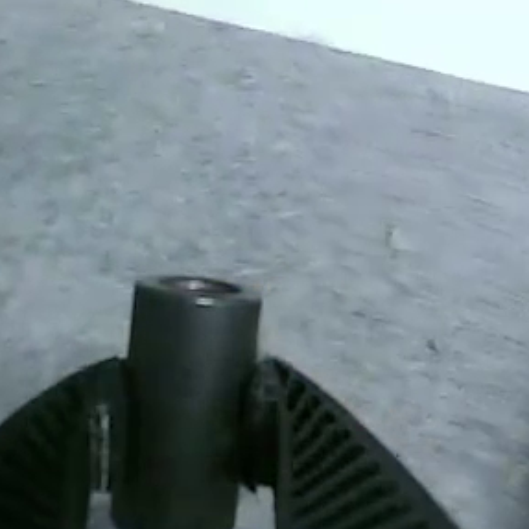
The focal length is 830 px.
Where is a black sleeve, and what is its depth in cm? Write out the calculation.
Position in the image: (181, 402)
Edge pixels: (125, 404), (243, 420)
Size in pixels = sqrt((243 - 125)**2 + (420 - 404)**2) = 119 px
True size ~ 1.7 cm
Distance = focal length * true size / size in pixels = 830 * 1.7 / 119 = 11.9 cm
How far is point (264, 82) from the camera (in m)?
0.448
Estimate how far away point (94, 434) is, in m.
0.109
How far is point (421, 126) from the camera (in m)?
0.416
